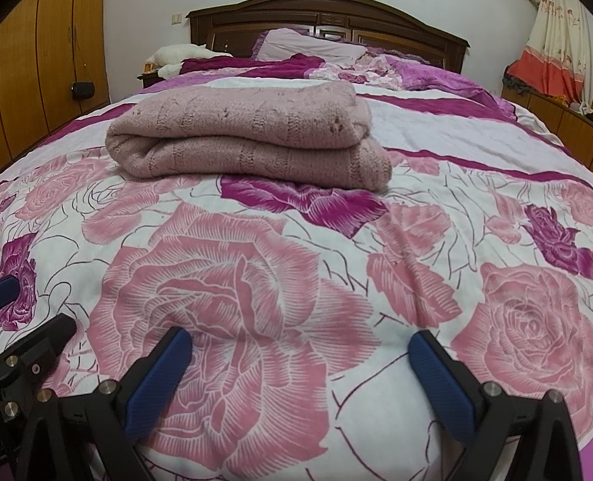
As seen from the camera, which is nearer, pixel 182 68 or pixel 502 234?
pixel 502 234

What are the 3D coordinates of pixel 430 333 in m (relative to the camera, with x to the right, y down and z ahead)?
(0.052, 0.036, 0.088)

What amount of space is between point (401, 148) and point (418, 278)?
17.3cm

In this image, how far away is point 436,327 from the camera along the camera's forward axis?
0.317 feet

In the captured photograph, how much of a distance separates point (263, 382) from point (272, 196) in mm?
109

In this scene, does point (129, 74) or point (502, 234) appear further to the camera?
point (129, 74)

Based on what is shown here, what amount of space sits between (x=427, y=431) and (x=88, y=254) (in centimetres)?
18.5

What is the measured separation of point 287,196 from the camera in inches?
6.29

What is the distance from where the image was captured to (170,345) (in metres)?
0.083

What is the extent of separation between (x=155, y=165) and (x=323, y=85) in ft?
0.657

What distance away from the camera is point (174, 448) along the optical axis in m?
0.062

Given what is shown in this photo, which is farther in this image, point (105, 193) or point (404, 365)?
point (105, 193)

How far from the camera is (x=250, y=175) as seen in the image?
180 mm

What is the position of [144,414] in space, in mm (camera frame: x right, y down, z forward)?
(-49, 54, 58)

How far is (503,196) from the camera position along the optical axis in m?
0.177

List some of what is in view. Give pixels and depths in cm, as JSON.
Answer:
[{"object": "lilac pillow", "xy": [310, 46], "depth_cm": 132.2}]

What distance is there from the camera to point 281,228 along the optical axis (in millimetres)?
137

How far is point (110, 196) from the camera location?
160mm
